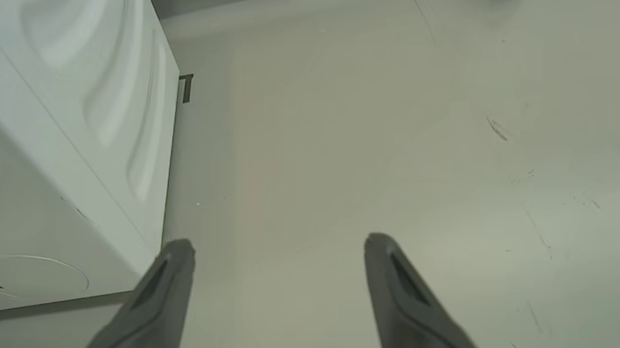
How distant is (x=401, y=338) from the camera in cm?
8.3

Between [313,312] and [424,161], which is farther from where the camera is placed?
[424,161]

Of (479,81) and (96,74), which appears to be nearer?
(96,74)

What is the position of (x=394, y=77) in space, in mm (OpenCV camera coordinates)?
(139, -158, 718)

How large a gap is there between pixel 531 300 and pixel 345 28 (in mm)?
570

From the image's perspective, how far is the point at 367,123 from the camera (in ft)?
2.15

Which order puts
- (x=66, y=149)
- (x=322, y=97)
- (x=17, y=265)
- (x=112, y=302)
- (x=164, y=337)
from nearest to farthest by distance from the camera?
(x=164, y=337) < (x=66, y=149) < (x=17, y=265) < (x=112, y=302) < (x=322, y=97)

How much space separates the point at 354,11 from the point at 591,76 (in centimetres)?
41.9

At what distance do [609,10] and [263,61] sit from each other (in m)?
0.60

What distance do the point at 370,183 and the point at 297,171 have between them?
103 mm

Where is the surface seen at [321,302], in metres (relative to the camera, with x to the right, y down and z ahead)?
(0.015, 0.144, 0.477)

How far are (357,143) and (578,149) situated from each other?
0.29m

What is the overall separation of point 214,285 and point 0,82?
12.26 inches

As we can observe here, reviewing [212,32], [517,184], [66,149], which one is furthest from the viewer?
[212,32]

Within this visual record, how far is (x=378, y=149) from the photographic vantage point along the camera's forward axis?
0.62m

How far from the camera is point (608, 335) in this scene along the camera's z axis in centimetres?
43.0

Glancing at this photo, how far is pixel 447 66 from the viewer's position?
2.366ft

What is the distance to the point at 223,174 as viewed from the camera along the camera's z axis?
62.1 centimetres

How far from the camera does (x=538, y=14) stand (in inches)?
30.65

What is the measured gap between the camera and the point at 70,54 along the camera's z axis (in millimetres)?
391

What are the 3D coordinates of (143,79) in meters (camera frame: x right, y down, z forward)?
(-0.221, -0.127, 0.567)

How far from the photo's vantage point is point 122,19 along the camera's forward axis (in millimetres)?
530

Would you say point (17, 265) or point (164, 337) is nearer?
point (164, 337)
